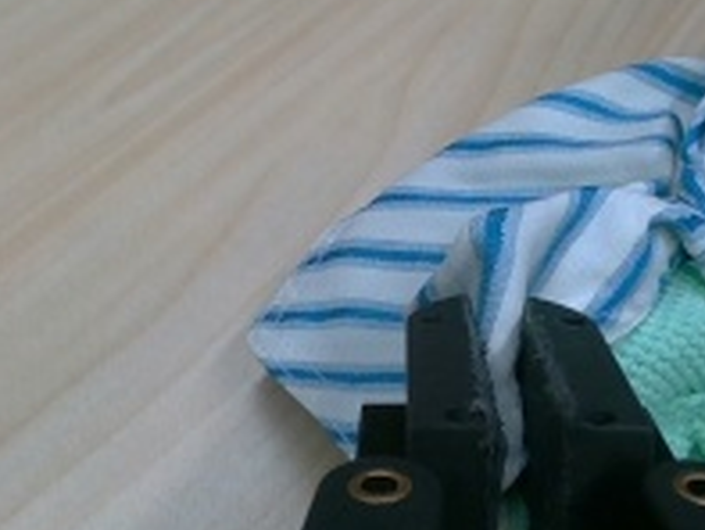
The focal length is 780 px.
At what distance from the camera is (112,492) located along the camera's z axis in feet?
0.506

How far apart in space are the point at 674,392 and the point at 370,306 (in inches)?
2.12

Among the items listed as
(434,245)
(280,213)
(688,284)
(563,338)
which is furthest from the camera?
(280,213)

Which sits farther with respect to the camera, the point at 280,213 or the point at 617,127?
the point at 280,213

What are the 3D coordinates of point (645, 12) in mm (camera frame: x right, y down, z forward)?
(94, -80, 244)

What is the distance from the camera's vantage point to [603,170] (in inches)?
5.45

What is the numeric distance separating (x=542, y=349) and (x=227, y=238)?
11.5 cm

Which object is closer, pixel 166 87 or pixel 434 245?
pixel 434 245

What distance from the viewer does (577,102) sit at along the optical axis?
15.3cm

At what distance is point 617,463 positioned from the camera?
71 millimetres

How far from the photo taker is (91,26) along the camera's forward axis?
231 mm

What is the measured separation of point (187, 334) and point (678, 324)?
0.107 meters

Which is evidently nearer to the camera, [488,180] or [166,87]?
[488,180]

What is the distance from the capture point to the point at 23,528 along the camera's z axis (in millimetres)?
150

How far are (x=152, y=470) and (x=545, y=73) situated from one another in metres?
0.154

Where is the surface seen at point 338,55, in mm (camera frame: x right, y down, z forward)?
(-3, -59, 228)

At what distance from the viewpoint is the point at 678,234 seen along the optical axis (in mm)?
115

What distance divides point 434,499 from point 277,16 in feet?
0.640

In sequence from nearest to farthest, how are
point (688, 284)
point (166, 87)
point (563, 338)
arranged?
point (563, 338), point (688, 284), point (166, 87)

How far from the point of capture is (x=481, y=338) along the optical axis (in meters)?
0.106

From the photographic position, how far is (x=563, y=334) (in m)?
0.091

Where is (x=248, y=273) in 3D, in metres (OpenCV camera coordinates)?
(-0.024, 0.002, 0.184)

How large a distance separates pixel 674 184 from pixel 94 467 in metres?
0.122
